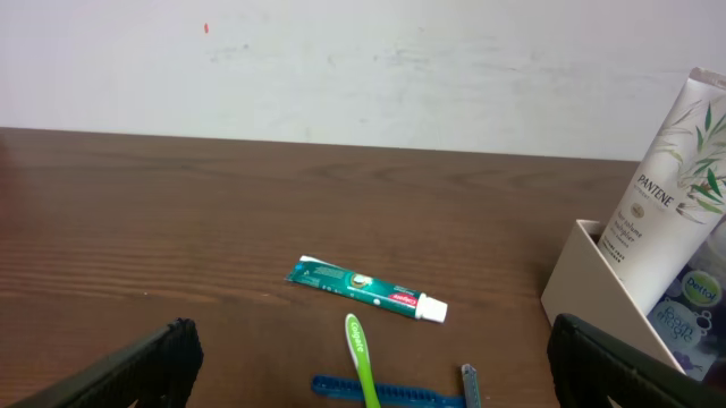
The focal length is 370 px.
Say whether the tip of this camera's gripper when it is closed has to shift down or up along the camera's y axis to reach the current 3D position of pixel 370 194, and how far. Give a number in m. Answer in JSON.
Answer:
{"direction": "up", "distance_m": 0.048}

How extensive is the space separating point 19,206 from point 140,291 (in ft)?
0.734

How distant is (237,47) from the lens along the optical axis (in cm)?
52.9

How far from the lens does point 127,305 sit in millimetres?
303

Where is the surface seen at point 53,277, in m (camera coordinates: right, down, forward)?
(-0.276, 0.064, 0.323)

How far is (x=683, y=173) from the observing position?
217mm

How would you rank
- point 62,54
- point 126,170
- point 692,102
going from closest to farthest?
point 692,102 < point 126,170 < point 62,54

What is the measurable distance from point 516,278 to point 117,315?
359 millimetres

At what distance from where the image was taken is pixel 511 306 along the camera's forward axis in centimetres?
33.3

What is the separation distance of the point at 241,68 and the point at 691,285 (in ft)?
1.859

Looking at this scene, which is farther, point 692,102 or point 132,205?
point 132,205

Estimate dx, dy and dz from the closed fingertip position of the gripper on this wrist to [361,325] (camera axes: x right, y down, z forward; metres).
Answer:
(-0.002, 0.066, 0.208)

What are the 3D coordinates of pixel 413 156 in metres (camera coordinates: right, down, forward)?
(0.077, -0.078, 0.592)

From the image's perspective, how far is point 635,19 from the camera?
524mm

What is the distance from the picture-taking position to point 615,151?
2.090 feet

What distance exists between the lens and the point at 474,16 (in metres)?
0.517

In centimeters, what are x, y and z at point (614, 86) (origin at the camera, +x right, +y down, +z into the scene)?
(39.2, -18.7, 57.5)

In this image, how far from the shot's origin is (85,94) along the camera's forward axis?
55.9 cm

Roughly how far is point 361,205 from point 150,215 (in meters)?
0.241

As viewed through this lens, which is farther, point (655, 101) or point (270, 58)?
point (655, 101)

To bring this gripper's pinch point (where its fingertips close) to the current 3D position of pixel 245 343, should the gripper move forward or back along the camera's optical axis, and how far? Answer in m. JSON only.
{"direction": "forward", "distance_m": 0.185}

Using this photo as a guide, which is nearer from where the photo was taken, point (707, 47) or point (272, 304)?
point (272, 304)

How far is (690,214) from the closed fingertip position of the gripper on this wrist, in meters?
0.227

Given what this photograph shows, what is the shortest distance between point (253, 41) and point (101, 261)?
0.353 meters

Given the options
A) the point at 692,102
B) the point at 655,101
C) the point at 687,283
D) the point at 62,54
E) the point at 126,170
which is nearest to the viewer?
the point at 692,102

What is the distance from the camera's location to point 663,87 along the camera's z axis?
57.8 centimetres

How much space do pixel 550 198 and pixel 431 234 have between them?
205 millimetres
